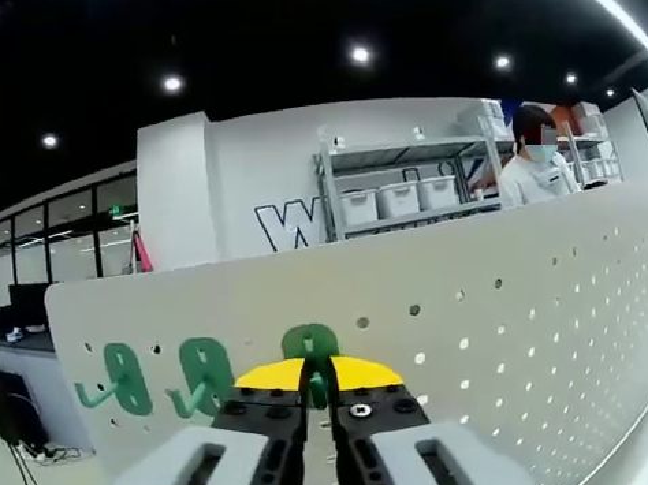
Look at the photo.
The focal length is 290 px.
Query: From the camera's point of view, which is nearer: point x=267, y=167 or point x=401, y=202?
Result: point x=401, y=202
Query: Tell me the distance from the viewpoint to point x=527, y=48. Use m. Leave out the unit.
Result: 2.25
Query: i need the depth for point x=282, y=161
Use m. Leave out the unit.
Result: 2.62
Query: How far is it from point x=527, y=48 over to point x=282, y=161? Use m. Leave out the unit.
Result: 3.31
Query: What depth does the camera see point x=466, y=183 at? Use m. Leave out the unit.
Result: 2.71
